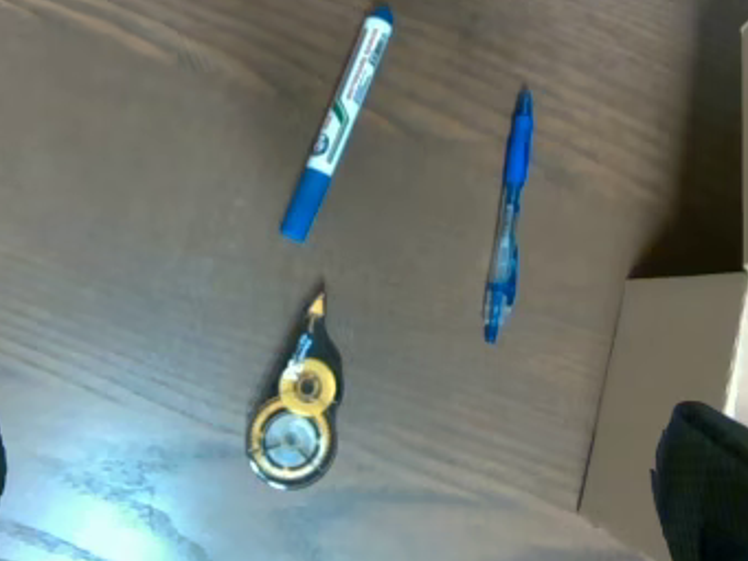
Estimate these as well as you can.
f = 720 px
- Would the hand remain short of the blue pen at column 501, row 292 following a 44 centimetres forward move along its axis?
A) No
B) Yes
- A) No
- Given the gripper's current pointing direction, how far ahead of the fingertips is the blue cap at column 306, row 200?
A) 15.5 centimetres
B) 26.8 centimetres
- B) 26.8 centimetres
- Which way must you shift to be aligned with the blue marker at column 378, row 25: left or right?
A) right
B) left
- A) right
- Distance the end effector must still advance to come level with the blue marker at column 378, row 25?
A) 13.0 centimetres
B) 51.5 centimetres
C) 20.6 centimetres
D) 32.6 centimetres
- D) 32.6 centimetres
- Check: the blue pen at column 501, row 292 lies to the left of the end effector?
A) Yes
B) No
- B) No
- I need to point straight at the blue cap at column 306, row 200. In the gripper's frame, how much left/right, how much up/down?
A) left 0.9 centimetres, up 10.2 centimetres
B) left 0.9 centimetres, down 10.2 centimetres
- B) left 0.9 centimetres, down 10.2 centimetres
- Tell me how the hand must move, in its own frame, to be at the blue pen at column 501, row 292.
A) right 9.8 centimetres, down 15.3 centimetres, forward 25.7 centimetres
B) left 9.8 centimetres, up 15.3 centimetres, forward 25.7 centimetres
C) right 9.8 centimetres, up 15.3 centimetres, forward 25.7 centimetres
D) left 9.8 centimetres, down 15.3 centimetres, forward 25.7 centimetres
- A) right 9.8 centimetres, down 15.3 centimetres, forward 25.7 centimetres
